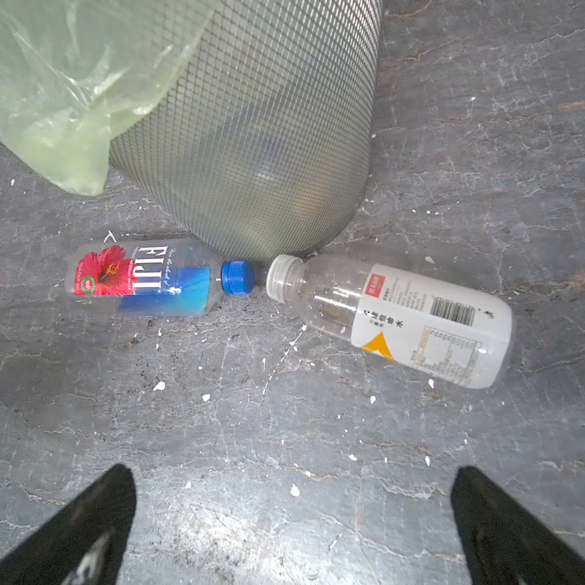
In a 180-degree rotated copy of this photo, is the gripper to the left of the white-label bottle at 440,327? no
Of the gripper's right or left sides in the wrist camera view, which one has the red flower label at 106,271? left
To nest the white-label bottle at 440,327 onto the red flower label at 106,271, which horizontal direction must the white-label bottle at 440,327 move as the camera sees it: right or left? left
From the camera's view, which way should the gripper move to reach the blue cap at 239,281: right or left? left
